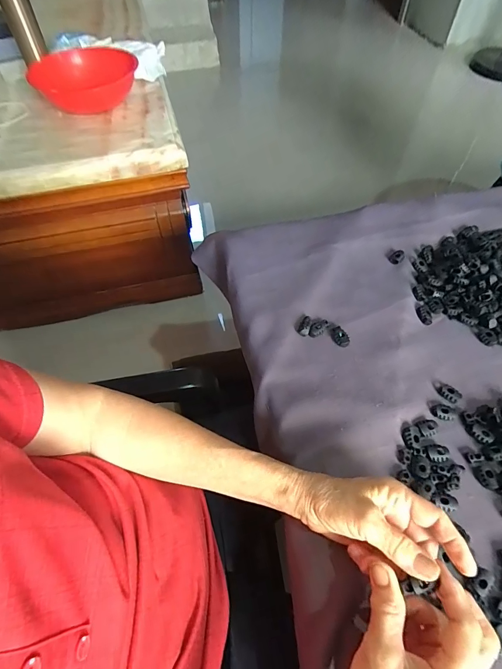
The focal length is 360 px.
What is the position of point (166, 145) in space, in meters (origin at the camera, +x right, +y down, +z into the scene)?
(-0.192, -0.428, 0.822)

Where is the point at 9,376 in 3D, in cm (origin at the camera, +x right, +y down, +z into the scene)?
(-17.9, 3.1, 25.7)

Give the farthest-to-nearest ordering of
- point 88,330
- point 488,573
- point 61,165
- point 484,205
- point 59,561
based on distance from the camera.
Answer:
point 88,330, point 61,165, point 484,205, point 488,573, point 59,561

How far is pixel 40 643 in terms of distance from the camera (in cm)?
19.3

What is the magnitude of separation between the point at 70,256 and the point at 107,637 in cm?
92.7

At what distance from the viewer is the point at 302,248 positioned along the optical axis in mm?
530

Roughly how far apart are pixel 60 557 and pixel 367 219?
561mm

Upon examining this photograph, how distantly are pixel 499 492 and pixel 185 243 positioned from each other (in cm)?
89.9

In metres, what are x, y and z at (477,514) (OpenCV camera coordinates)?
(0.210, 0.167, 0.330)

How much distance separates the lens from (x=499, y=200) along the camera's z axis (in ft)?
1.999

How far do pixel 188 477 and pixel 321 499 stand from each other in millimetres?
123

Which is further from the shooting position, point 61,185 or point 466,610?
point 61,185

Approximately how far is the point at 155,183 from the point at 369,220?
536 mm

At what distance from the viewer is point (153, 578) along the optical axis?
28.5 cm

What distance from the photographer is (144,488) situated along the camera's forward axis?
12.80 inches

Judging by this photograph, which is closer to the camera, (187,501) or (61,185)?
(187,501)

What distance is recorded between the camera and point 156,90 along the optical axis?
992 mm

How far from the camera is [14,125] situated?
2.953ft

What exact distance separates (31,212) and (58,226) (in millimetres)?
63

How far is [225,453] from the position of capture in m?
0.315

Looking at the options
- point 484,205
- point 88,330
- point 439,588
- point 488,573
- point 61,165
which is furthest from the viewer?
point 88,330

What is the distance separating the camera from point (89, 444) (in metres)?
0.318

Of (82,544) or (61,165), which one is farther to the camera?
(61,165)
